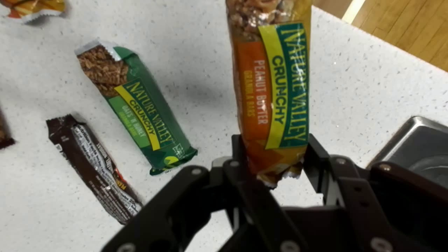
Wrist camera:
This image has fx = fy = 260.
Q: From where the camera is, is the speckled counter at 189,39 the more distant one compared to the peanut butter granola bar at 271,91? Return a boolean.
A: true
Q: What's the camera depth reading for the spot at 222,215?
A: ~0.307 metres
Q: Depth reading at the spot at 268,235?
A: ~0.073 metres
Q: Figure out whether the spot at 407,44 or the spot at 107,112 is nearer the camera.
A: the spot at 107,112
